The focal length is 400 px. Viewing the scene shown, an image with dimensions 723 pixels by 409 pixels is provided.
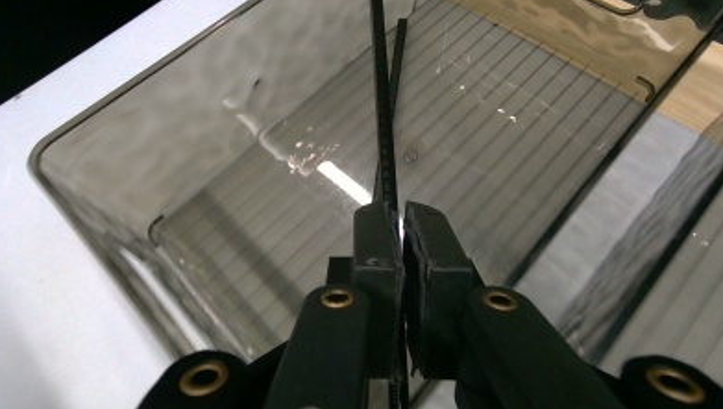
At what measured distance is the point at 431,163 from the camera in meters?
0.217

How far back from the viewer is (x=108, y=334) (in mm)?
193

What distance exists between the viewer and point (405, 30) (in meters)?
0.257

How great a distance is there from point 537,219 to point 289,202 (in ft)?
0.414

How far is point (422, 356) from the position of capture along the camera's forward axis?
76 millimetres

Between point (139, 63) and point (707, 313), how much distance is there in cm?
34.6

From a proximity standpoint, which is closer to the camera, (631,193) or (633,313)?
(633,313)

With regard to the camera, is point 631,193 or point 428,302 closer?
point 428,302

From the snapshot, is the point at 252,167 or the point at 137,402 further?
the point at 252,167

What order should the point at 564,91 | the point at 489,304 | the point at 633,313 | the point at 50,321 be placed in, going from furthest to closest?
the point at 564,91
the point at 50,321
the point at 633,313
the point at 489,304

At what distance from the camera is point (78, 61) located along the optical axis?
10.82 inches

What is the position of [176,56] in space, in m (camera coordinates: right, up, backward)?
(-0.076, 0.061, -0.164)

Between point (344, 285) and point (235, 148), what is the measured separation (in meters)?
0.171

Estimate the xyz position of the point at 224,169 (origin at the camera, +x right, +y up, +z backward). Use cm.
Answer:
(-7.7, 2.0, -22.5)

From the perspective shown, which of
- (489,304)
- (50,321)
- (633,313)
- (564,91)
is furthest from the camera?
(564,91)

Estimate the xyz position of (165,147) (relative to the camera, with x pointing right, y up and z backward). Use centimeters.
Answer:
(-9.3, 2.7, -18.8)

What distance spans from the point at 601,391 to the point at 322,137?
0.196 meters

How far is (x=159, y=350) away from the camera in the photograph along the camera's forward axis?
0.187 meters

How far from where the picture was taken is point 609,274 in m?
0.185

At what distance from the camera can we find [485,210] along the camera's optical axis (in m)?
0.204

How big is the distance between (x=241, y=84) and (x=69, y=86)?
154 millimetres

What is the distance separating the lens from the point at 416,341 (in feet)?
0.254

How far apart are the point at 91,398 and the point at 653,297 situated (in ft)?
0.848
